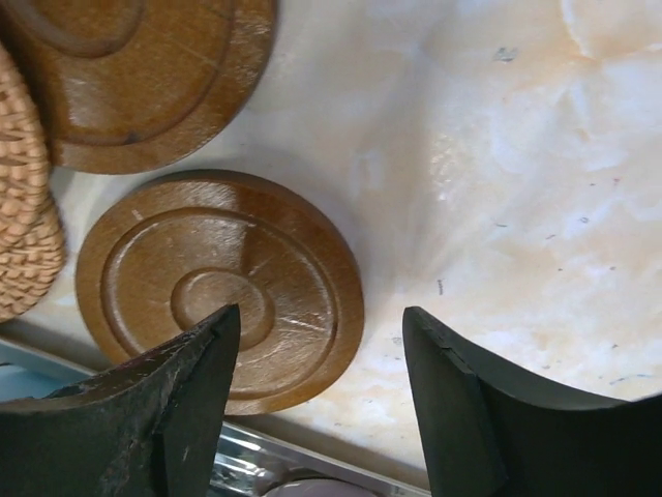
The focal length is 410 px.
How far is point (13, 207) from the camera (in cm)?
13.0
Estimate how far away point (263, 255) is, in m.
0.143
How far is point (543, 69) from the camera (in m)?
0.121
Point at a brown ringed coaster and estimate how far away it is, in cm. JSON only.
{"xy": [201, 242], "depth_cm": 14.2}
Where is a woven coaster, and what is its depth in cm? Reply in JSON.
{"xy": [24, 157], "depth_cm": 12.0}
